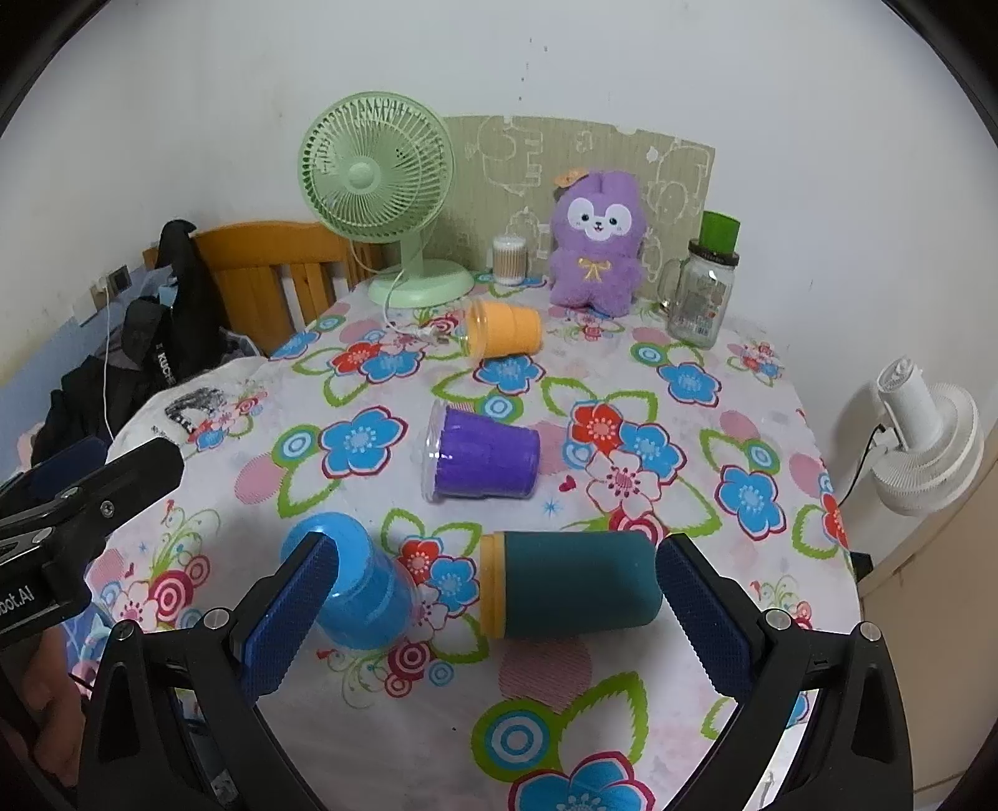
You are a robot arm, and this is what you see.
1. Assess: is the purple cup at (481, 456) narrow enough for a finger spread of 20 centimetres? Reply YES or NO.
YES
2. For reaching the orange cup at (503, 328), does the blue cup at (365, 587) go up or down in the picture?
Up
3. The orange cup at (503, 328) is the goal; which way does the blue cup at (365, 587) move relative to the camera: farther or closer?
Farther
